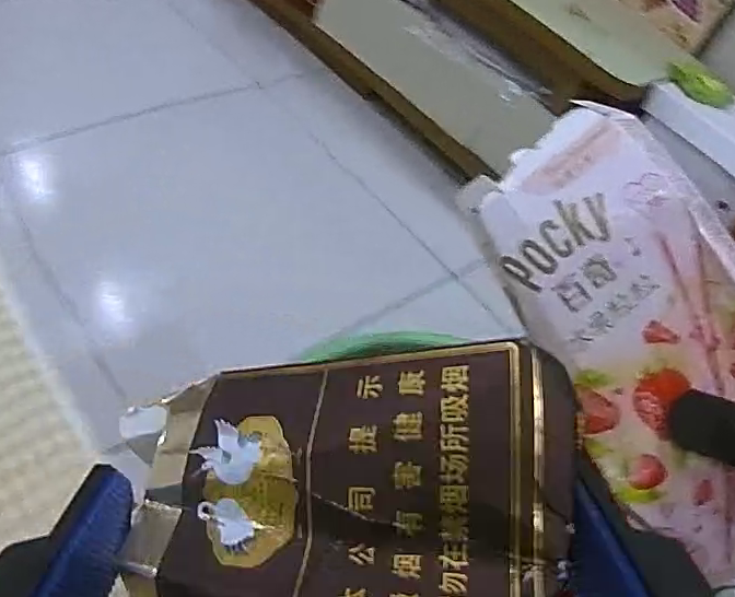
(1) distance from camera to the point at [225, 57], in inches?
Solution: About 55 in from the camera.
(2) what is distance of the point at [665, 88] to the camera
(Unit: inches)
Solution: Roughly 41 in from the viewpoint.
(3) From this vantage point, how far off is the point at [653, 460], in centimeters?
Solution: The point at [653, 460] sits about 21 cm away.
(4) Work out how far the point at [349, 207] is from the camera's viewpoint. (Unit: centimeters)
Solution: Roughly 120 cm from the viewpoint.
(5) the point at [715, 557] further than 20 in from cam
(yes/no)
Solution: no
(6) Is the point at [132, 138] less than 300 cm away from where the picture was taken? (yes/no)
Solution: yes
